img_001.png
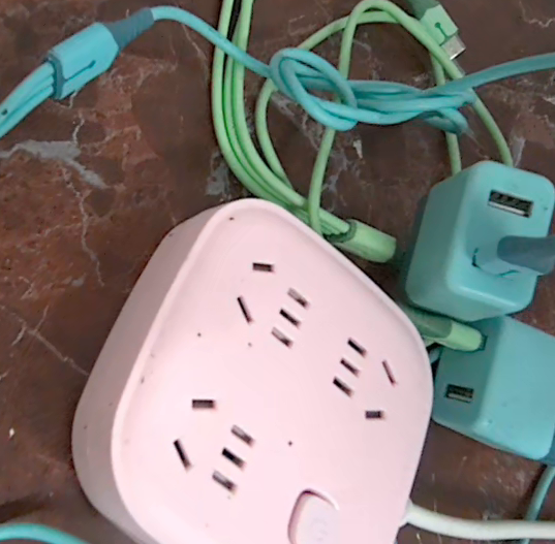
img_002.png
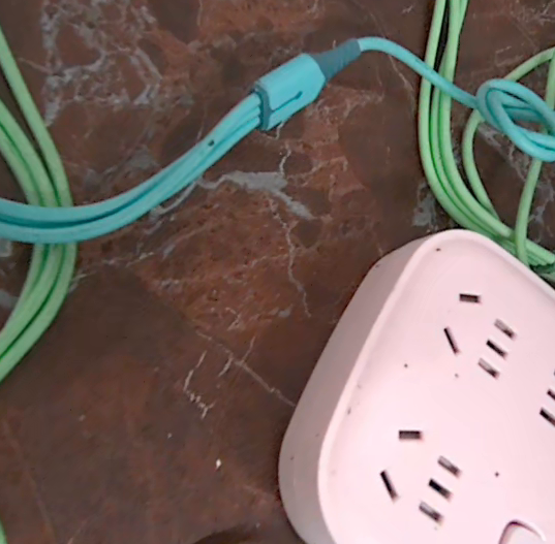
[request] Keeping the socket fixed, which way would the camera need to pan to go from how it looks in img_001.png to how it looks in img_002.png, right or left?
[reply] left
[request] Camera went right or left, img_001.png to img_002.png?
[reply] left
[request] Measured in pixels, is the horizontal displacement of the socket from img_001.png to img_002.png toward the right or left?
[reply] right
